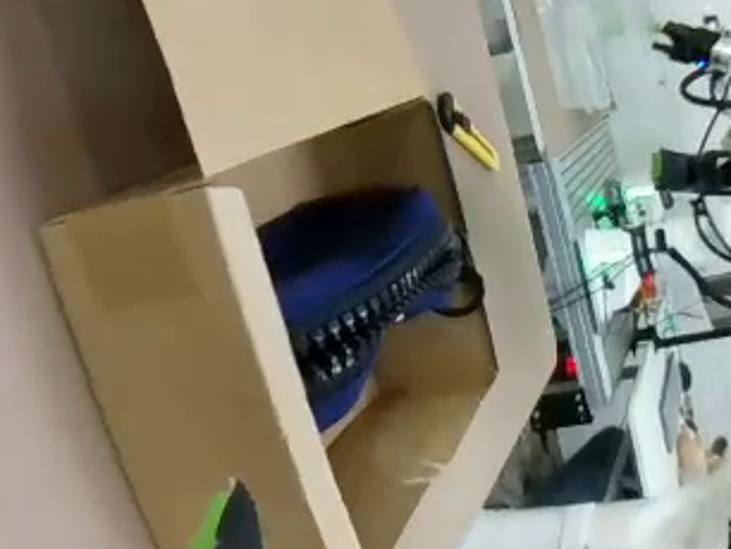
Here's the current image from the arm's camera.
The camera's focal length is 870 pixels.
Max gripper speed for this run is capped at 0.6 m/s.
Question: Can you tell if the point at (51,332) is closer to the camera than the point at (562,22)? Reply YES or NO.
Answer: YES.

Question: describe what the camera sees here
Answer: An open cardboard box on a table holds a blue item with a chunky black zipper, with a yellow and black utility knife beside the box and robot equipment in the background.

Question: the depth at the point at (720,404), in centimeters? Leave out the unit.
Answer: 343.7

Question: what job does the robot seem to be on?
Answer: Packing or unpacking a box

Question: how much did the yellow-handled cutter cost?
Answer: The photo can't tell us its price.

Question: Given 90 centimetres, is the pouch at (359,282) nearer the camera than that? Reply YES or NO.
Answer: YES.

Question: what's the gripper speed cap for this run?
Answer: 0.6 m/s

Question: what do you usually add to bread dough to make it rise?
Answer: Yeast

